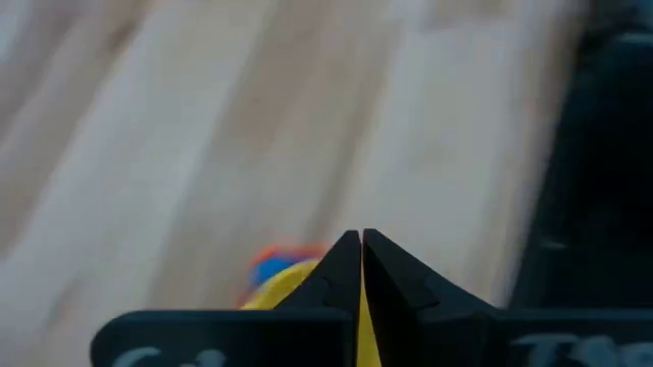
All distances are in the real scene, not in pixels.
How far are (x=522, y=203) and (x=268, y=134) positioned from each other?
0.696 ft

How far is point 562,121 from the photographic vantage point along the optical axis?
11.07 inches

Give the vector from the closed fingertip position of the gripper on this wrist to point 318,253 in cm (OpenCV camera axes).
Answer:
(-1.8, 3.0, 13.6)

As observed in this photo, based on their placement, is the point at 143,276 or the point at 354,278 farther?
the point at 143,276

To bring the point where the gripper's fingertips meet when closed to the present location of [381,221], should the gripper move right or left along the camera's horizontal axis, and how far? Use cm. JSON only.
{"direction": "right", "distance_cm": 2.9}

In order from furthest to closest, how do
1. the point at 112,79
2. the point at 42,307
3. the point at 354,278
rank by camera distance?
the point at 112,79 → the point at 42,307 → the point at 354,278

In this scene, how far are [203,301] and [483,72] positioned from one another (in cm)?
29.1

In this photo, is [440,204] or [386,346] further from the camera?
[440,204]

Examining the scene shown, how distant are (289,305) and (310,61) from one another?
24.7 centimetres

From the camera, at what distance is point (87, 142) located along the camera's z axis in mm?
243

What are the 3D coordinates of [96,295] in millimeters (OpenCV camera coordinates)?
(-161, 75, 225)

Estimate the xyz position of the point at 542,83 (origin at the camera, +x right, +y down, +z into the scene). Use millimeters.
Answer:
(187, -92, 288)

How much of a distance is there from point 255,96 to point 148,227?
0.417ft

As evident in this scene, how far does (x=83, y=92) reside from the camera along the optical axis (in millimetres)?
250

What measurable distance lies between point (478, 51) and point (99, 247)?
0.34 metres

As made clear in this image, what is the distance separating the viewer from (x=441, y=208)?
261mm

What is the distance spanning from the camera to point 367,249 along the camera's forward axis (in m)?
0.09

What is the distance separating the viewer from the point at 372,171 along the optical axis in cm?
26.1

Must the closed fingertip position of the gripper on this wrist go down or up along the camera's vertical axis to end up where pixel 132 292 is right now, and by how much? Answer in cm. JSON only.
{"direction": "down", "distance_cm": 5.4}

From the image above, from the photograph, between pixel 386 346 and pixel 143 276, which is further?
pixel 143 276

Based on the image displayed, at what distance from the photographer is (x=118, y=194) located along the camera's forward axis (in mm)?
239

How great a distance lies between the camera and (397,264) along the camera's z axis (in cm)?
7.8

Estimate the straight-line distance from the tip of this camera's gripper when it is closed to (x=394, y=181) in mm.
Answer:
158

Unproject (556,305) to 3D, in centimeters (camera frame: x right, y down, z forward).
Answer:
(17.7, 9.3, 25.5)

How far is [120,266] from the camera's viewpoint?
0.755ft

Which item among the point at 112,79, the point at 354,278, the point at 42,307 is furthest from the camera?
the point at 112,79

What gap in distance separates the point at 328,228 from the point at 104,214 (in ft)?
0.53
